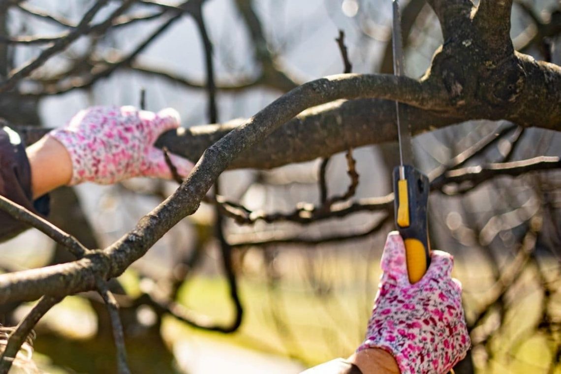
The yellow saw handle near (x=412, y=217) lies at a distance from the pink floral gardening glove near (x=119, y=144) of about 374 millimeters.
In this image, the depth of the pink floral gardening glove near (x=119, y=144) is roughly 1117 millimeters.
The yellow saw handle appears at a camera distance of 989 millimeters.
